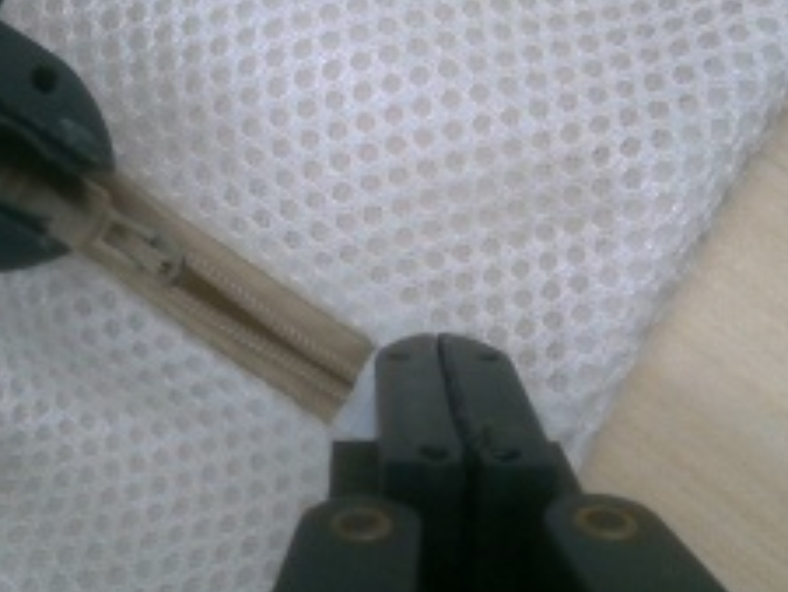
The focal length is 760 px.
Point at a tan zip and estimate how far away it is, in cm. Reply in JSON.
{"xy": [239, 310], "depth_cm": 11.4}
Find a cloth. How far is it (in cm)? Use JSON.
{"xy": [453, 113], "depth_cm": 11.5}
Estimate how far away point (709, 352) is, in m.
0.110
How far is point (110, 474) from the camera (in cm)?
11.5
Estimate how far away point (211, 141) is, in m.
0.118
